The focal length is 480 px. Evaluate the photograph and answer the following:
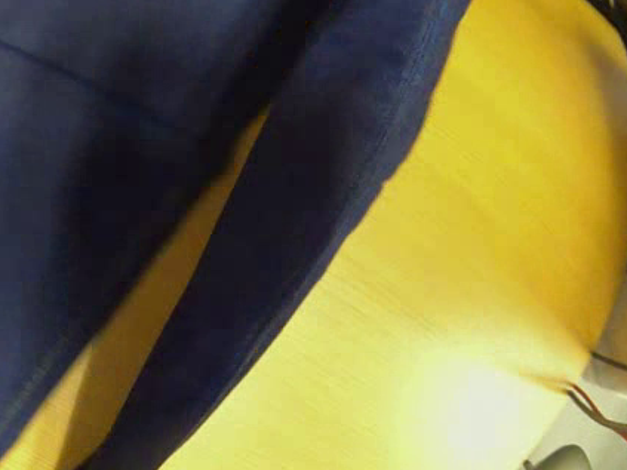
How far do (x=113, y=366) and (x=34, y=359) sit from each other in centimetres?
4.5

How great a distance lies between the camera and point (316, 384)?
0.911 feet

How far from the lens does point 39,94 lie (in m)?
0.216

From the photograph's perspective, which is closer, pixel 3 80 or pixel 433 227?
pixel 3 80

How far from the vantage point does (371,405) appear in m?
0.293

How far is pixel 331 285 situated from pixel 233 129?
0.362 feet

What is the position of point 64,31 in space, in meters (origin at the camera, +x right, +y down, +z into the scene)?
(-0.116, -0.137, 0.221)

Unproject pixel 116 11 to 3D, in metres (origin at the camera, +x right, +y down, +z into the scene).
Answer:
(-0.087, -0.149, 0.229)

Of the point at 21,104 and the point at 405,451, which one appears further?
the point at 405,451

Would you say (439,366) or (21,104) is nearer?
(21,104)

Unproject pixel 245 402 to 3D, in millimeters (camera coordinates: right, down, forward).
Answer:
(-36, 110, 262)

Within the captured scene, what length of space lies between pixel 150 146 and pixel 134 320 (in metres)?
0.107

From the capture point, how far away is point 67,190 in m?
0.220

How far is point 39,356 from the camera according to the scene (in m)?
0.213

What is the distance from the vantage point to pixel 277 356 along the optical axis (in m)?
0.268

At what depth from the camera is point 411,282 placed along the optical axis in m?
0.297

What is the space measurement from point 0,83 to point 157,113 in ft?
0.291

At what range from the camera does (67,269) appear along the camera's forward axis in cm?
21.9

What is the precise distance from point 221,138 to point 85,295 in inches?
4.74

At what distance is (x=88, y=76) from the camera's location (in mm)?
225

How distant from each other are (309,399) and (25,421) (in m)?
0.173
